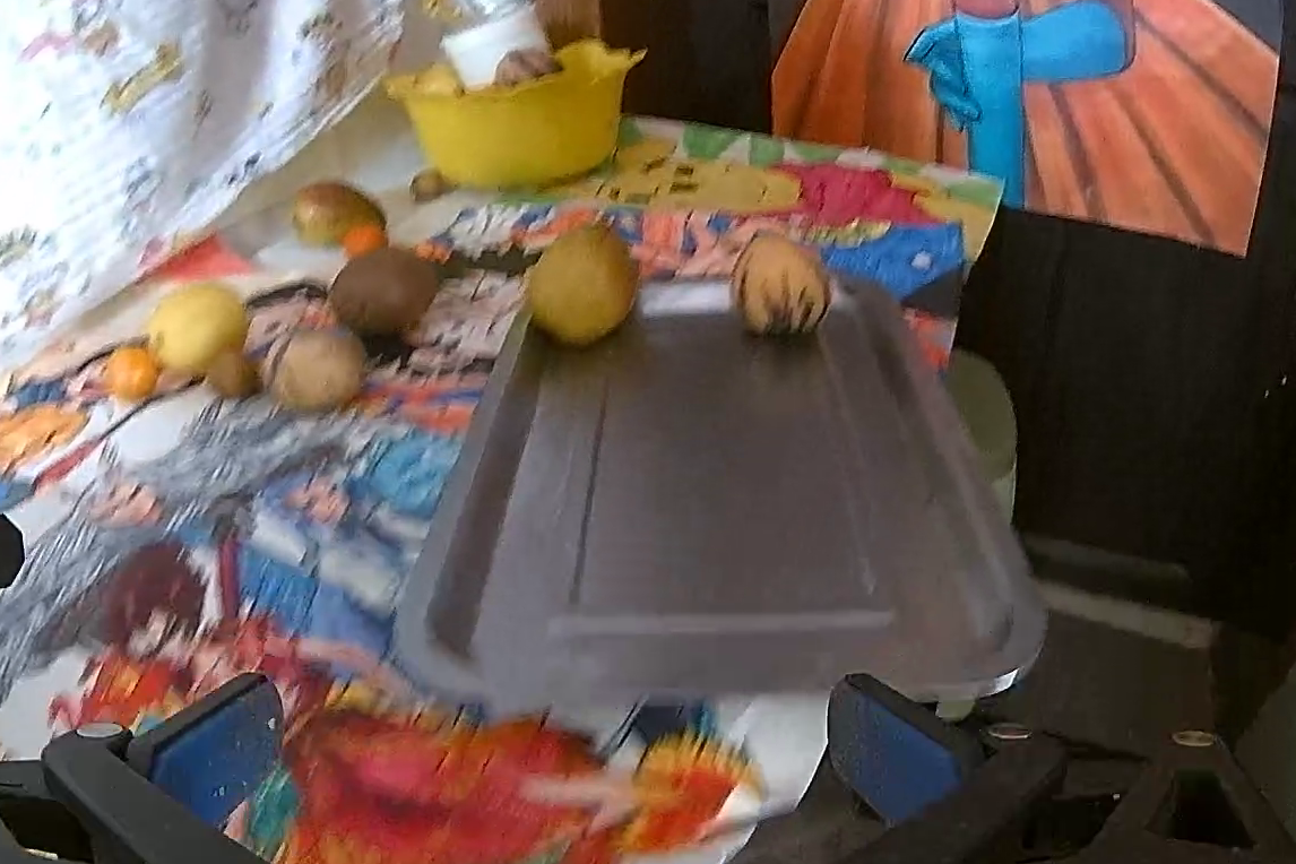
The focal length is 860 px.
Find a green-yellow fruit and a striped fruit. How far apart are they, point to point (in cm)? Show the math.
Green-yellow fruit: pixel (582, 284), depth ≈ 42.3 cm
Striped fruit: pixel (780, 287), depth ≈ 40.1 cm
Gap in the image plane ≈ 9.6 cm
Depth gap = 42.3 - 40.1 = 2.2 cm
Straight-line distance = √(gap in the image plane² + depth gap²) = √(9.6² + 2.2²) = 9.8 cm
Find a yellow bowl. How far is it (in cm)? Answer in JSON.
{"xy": [512, 123], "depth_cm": 61.4}
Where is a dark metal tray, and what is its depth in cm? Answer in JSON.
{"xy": [727, 491], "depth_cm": 32.5}
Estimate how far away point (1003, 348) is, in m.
0.935
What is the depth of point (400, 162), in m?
0.733
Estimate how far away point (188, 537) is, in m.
0.327
